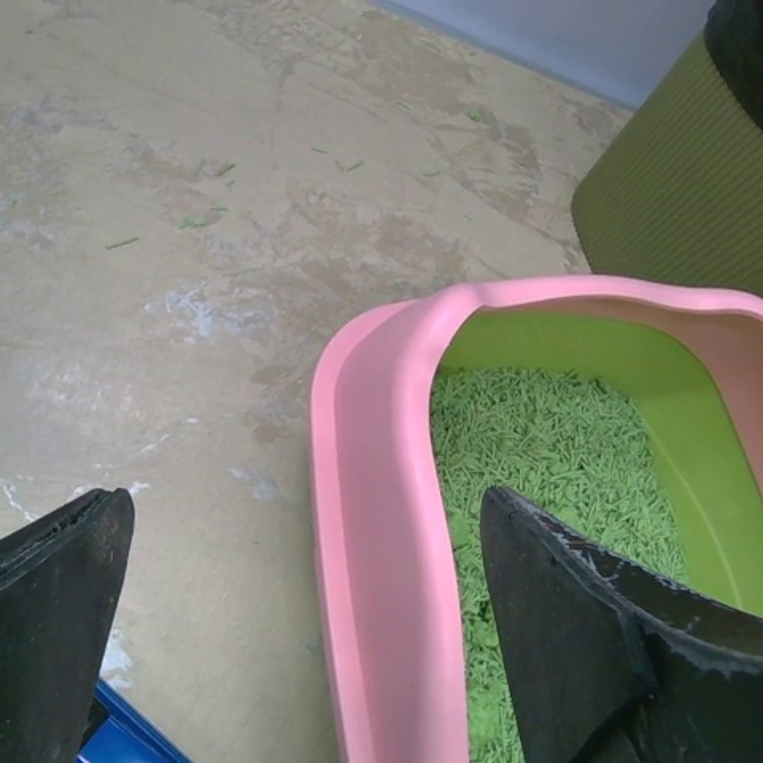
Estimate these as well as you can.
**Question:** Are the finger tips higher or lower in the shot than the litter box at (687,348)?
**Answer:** lower

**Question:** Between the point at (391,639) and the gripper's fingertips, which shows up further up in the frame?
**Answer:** the gripper's fingertips

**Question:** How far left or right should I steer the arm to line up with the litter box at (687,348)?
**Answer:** 21.5 cm right

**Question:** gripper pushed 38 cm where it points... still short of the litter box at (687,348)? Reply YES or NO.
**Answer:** NO

